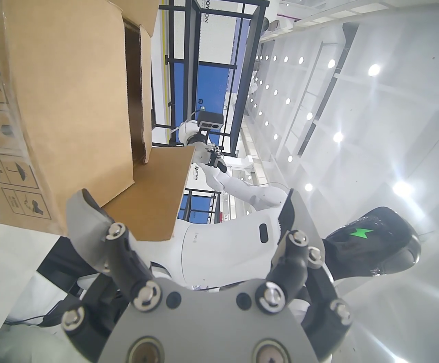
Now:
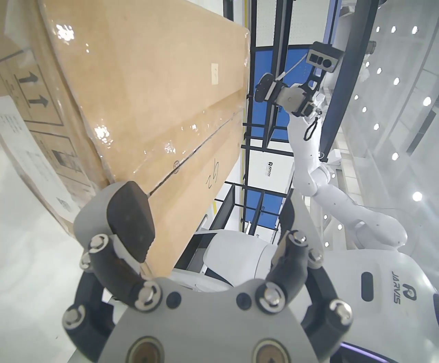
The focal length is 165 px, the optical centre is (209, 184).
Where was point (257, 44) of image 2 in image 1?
[174, 56]
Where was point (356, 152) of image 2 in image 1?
[263, 157]
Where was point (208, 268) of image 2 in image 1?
hidden
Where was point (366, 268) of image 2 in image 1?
[262, 221]
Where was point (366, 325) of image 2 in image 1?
[266, 260]
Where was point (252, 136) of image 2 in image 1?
[178, 142]
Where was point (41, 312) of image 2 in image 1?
out of view
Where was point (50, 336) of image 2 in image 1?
out of view
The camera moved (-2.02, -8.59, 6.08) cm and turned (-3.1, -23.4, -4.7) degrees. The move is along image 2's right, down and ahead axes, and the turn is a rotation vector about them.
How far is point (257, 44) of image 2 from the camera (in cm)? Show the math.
Match in image 1: (174, 56)
Lens distortion: too large to triangulate
Depth ~ 225.1 cm
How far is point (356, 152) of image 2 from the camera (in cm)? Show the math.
Match in image 1: (263, 157)
Lens distortion: too large to triangulate
Depth ~ 433.3 cm
